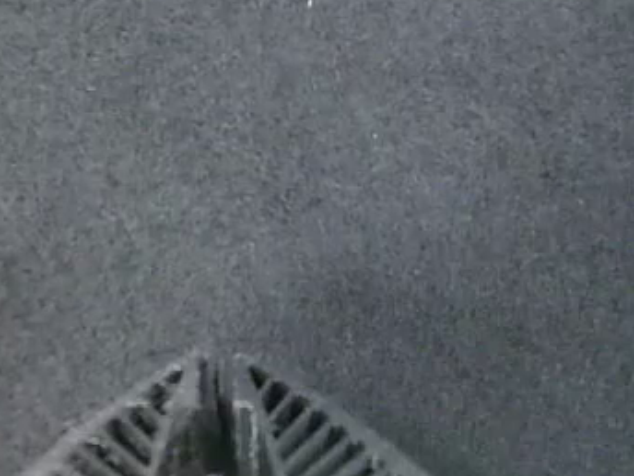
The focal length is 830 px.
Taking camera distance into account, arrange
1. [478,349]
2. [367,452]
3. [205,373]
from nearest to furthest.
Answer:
[367,452], [205,373], [478,349]

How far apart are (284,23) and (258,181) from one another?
0.035 metres

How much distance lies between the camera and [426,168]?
0.167 m

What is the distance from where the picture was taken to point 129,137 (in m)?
0.168

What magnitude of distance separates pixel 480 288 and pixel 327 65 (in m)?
0.055

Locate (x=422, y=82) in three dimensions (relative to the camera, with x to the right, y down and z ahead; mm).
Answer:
(22, -32, 172)

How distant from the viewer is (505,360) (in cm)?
15.8

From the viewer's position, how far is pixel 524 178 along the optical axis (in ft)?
0.549

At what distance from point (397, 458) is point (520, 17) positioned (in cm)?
10.9

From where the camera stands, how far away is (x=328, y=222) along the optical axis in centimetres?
16.4

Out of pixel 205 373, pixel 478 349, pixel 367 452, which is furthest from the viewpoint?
pixel 478 349

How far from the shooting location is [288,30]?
17.4 cm

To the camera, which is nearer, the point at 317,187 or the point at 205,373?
the point at 205,373

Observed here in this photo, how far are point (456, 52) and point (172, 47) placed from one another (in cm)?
5.8

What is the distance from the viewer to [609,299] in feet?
0.529

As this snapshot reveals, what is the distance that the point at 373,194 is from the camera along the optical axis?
16.6 cm

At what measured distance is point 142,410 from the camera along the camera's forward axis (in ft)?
0.372

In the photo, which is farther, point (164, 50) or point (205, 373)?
point (164, 50)

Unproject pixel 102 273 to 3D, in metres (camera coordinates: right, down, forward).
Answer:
(-0.042, 0.007, 0.161)

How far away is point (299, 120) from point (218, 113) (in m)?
0.016

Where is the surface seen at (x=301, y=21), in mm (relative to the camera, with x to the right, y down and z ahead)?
(-3, -45, 175)

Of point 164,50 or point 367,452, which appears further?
point 164,50

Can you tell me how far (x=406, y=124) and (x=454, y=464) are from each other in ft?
0.222
